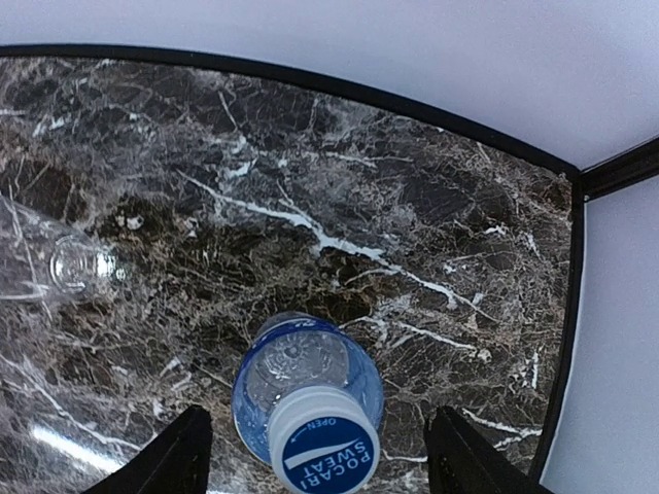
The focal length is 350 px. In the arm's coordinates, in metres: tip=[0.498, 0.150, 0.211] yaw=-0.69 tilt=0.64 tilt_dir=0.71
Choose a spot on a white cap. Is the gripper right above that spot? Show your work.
White cap: pixel (323, 442)
Spot straight below the gripper: (320, 426)
Offset right in the picture ~ -0.001 m
Offset up in the picture ~ -0.001 m
Picture right, in the arm's axes = (cos(yaw), sin(yaw)) = (cos(-0.69), sin(-0.69)) = (0.771, -0.637)
Picture up, in the arm's axes = (-sin(yaw), cos(yaw)) = (0.637, 0.771)
Move = offset right * picture right + offset up * picture up = -0.001 * (0.771, -0.637) + (-0.001) * (0.637, 0.771) = (-0.001, 0.000) m
Goal = tip + move = (0.498, 0.150) + (-0.001, 0.000) = (0.497, 0.150) m
Length of the move = sqrt((-0.001)**2 + 0.000**2) = 0.001 m
Lined up (within 0.02 m)? 0.001 < 0.02, so yes
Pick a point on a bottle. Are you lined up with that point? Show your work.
Bottle: pixel (307, 396)
Spot straight below the gripper: (320, 426)
Offset right in the picture ~ -0.004 m
Offset up in the picture ~ 0.010 m
Picture right, in the arm's axes = (cos(yaw), sin(yaw)) = (cos(-0.69), sin(-0.69)) = (0.771, -0.637)
Picture up, in the arm's axes = (-sin(yaw), cos(yaw)) = (0.637, 0.771)
Move = offset right * picture right + offset up * picture up = -0.004 * (0.771, -0.637) + 0.010 * (0.637, 0.771) = (0.003, 0.010) m
Goal = tip + move = (0.498, 0.150) + (0.003, 0.010) = (0.501, 0.160) m
Length of the move = sqrt(0.003**2 + 0.010**2) = 0.010 m
Lined up (within 0.02 m)? 0.010 < 0.02, so yes
